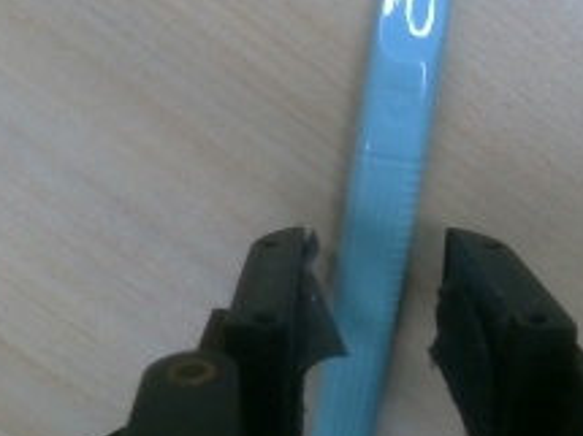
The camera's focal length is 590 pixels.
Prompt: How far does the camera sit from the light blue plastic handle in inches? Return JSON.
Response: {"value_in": 4.2}

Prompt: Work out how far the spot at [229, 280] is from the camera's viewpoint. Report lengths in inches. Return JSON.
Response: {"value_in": 4.7}

